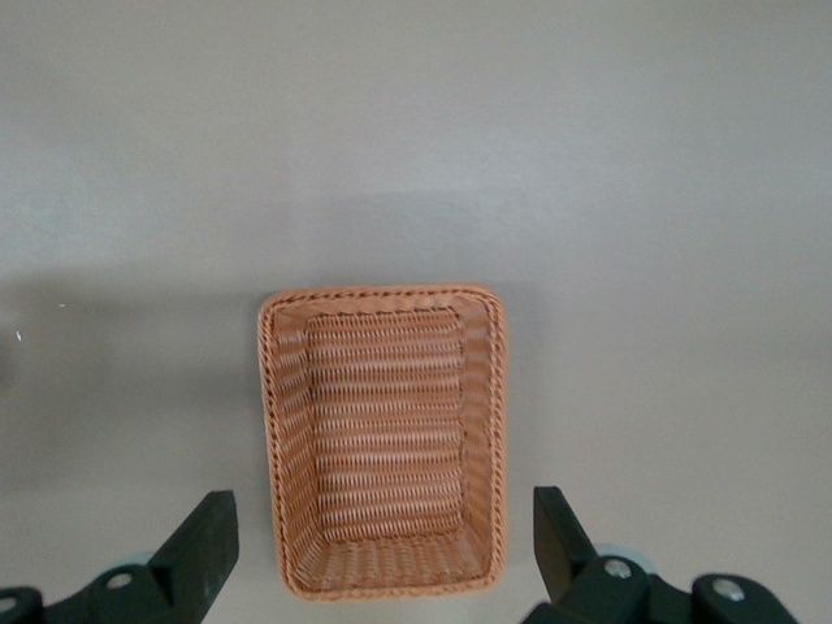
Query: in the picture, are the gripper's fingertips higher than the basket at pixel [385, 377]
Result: No.
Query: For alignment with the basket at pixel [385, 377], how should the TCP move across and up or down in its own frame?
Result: Left: 2.3 cm / down: 5.8 cm.
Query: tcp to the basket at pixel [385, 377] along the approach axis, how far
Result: 39.8 cm.
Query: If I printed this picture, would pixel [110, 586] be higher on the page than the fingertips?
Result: No.
